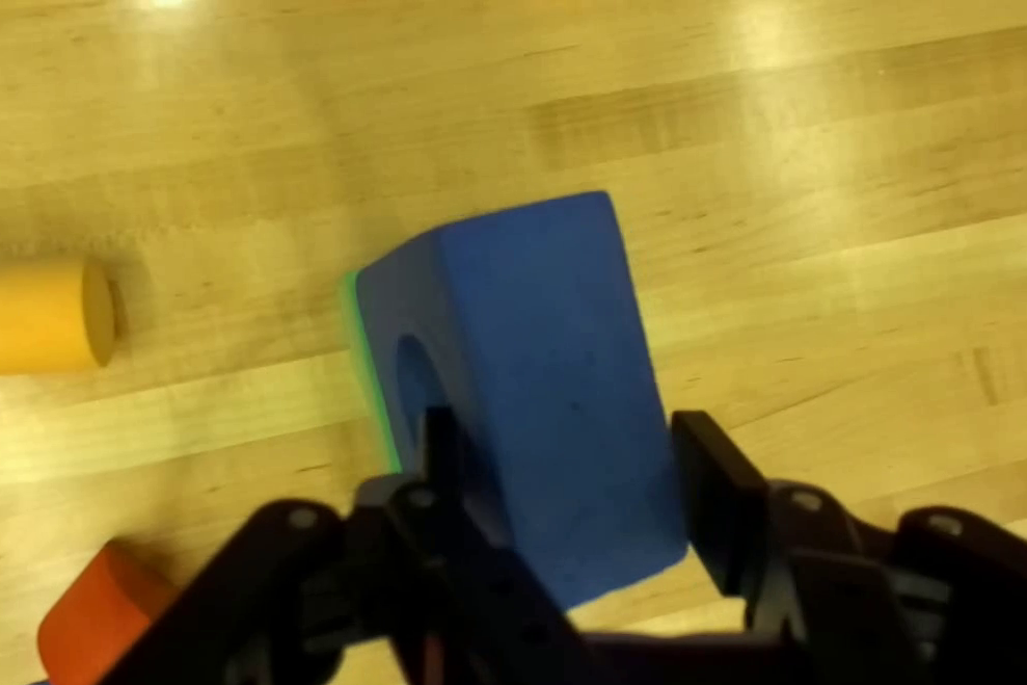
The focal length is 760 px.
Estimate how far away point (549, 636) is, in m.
0.086
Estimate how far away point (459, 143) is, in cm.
29.1
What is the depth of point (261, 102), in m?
0.279
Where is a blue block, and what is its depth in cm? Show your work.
Pixel: (502, 328)
Endpoints: (475, 217), (569, 606)
Size in pixels = sqrt((569 - 475)^2 + (606 - 217)^2) = 400 px
Actual size ≈ 7.9 cm
Depth = focal length * actual size / size in pixels = 760 * 7.9 / 400 = 15.0 cm
